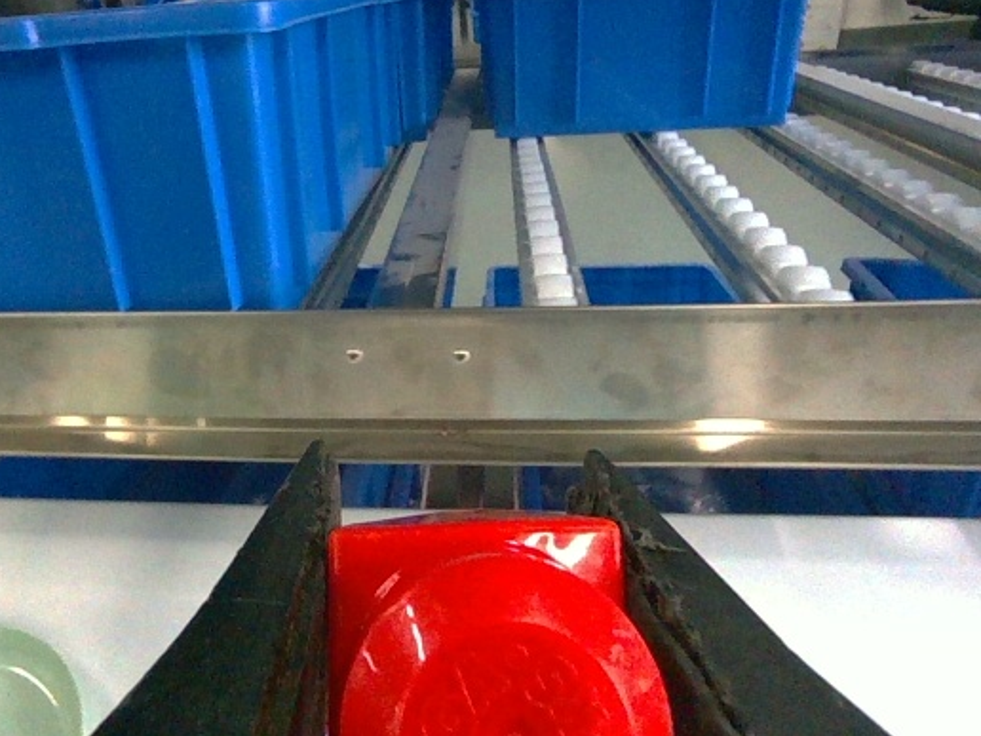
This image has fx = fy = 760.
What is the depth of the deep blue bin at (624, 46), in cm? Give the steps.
True span ≈ 31.8 cm
Edge pixels: (483, 54), (798, 38)
Span in the image = √((798 - 483)² + (54 - 38)²) = 315 px
Distance from the camera = focal length × true span / span in the image = 760 × 31.8 / 315 = 76.7 cm
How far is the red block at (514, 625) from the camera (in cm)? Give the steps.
True span ≈ 2.9 cm
Edge pixels: (329, 625), (632, 625)
Span in the image = 632 - 329 = 303 px
Distance from the camera = focal length × true span / span in the image = 760 × 2.9 / 303 = 7.3 cm
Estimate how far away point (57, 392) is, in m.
0.437
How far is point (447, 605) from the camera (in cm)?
6.9
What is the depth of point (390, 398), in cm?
41.4
